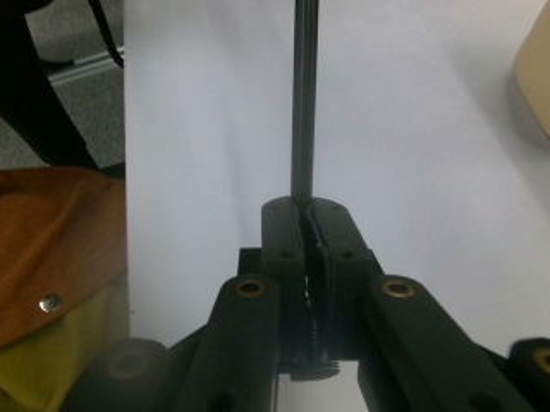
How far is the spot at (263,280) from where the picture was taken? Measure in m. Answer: I'd estimate 0.074 m.
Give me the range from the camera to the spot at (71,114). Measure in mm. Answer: Depth: 1160 mm.
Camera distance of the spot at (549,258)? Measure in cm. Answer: Roughly 20.5 cm.
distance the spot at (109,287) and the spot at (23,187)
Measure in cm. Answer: Looks like 17.9 cm.
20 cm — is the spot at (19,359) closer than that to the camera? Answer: No.
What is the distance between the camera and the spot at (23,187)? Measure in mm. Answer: Somewhere near 390 mm.
